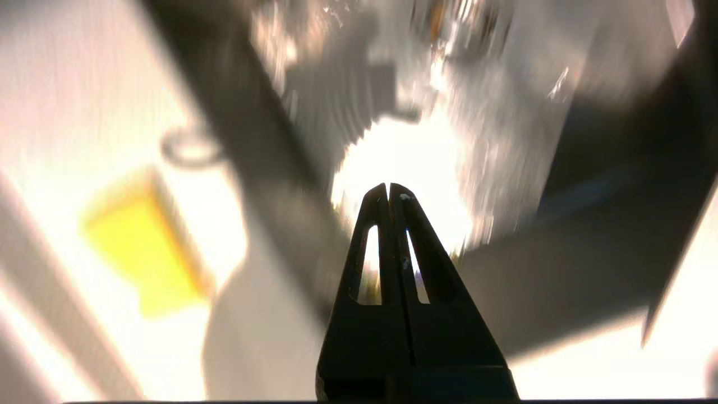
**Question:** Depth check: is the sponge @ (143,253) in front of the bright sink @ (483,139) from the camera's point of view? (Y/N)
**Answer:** Y

